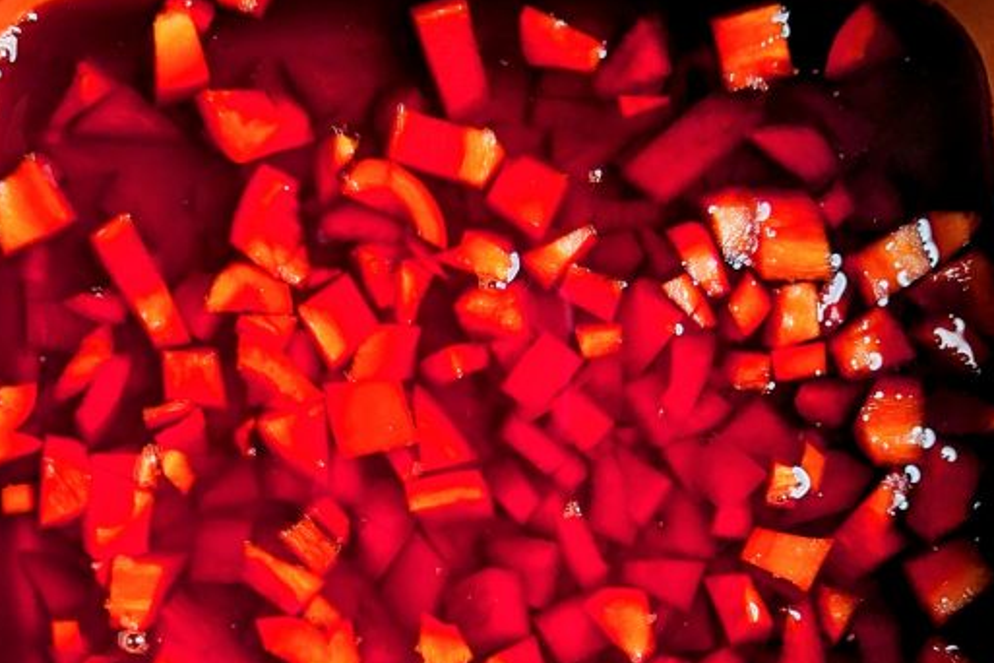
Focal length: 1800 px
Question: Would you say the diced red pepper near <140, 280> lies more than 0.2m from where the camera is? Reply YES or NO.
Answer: YES

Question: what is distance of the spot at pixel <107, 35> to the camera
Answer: about 0.367m

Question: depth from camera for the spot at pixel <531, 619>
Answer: about 0.369m

